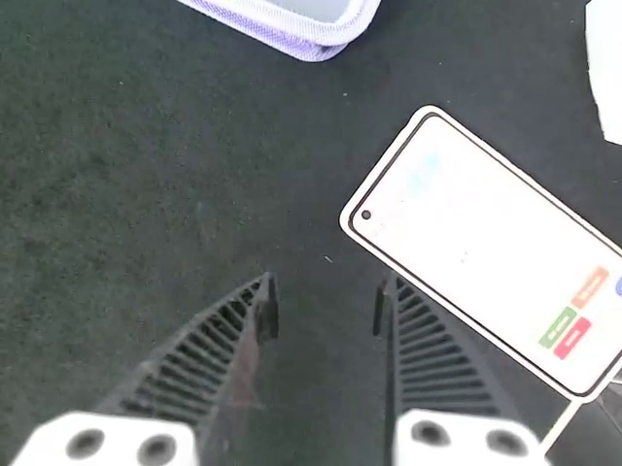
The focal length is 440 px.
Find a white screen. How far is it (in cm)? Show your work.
Location: (485, 252)
Edges: (459, 318), (551, 195)
Span in pixels = √((551 - 459)² + (318 - 195)²) = 154 px
True span ≈ 7.9 cm
Depth = focal length × true span / span in pixels = 440 × 7.9 / 154 = 22.6 cm
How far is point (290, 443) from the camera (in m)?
0.24
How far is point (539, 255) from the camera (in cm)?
22.9
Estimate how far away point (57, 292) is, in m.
0.23
